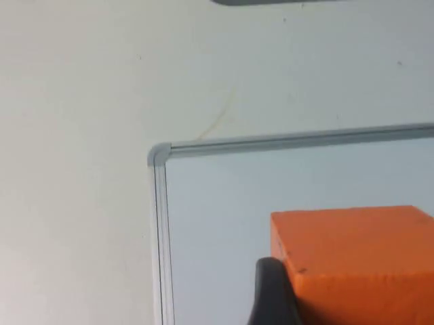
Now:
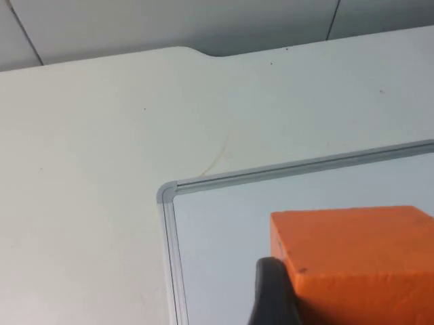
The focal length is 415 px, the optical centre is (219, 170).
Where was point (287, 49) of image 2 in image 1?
[303, 5]
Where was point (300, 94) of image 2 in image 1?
[311, 58]
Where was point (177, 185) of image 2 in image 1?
[171, 147]
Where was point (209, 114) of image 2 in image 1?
[210, 72]
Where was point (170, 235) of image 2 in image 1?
[159, 201]
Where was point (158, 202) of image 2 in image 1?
[148, 165]
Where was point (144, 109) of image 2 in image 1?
[140, 61]
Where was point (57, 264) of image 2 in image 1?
[35, 223]
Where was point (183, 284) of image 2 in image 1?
[170, 254]
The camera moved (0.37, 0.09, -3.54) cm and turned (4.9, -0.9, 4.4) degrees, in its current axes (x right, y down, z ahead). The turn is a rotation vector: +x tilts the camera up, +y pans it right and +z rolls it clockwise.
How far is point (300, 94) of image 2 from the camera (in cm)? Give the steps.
Match in image 1: (311, 58)
Lens distortion: small
Without the rotation = (311, 58) rotated by (-4.9, 0.9, -4.4) degrees = (309, 88)
Disparity in x = 309 − 300 = 9 px, too small to triangulate
Depth by eye ≈ 53.7 cm
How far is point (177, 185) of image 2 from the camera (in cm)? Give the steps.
Match in image 1: (171, 147)
Lens distortion: small
Without the rotation = (171, 147) rotated by (-4.9, 0.9, -4.4) degrees = (177, 186)
Disparity in y = 186 − 185 = 1 px, too small to triangulate
Depth by eye ≈ 47.4 cm
